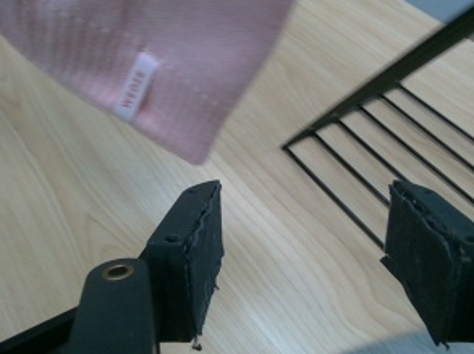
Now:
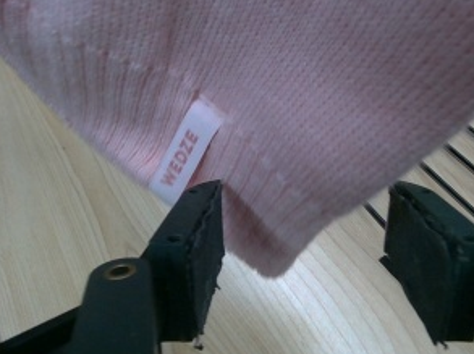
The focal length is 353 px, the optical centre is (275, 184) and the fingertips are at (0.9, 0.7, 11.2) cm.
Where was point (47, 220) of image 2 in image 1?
[2, 196]
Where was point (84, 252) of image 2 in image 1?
[44, 225]
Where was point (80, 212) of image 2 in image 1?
[36, 187]
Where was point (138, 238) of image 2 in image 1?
[98, 209]
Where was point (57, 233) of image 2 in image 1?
[14, 208]
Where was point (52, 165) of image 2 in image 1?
[4, 144]
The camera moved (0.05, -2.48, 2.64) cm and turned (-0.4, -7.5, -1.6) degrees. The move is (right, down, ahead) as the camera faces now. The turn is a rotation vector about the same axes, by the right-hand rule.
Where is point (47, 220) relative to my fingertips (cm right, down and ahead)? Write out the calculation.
Same point in image 1: (2, 196)
Lens distortion: small
Without the rotation = (2, 196) rotated by (0.4, 7.5, 1.6) degrees = (69, 186)
Parallax in y = 186 − 220 = -34 px
Pixels from centre = 186 − 184 = 2 px
Depth = (focal length × move down − pixels from centre × move ahead) / parallax = (353 × (-2.48) − 2 × 2.64) / (-34) = (-875.44 − 5.28) / (-34) = -880.72 / (-34) = 25.9 cm
Right of the camera ≈ -16.9 cm
Down from the camera ≈ 2.7 cm
From the fingertips = (right, down, depth) − fingertips = (-16.9, 2.7, 25.9) − (0.9, 0.7, 11.2) = (-17.8, 2.0, 14.7) cm
If I closed now, would that point be between the fingertips? no
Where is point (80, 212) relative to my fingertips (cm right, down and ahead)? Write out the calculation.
Same point in image 1: (36, 187)
Lens distortion: small
Without the rotation = (36, 187) rotated by (0.4, 7.5, 1.6) degrees = (98, 179)
Parallax in y = 179 − 212 = -33 px
Pixels from centre = 179 − 184 = -5 px
Depth = (focal length × move down − pixels from centre × move ahead) / parallax = (353 × (-2.48) − (-5) × 2.64) / (-33) = (-875.44 − (-13.2)) / (-33) = -862.24 / (-33) = 26.1 cm
Right of the camera ≈ -14.6 cm
Down from the camera ≈ 2.1 cm
From the fingertips = (right, down, depth) − fingertips = (-14.6, 2.1, 26.1) − (0.9, 0.7, 11.2) = (-15.5, 1.4, 14.9) cm
If I closed now, would that point be between the fingertips? no
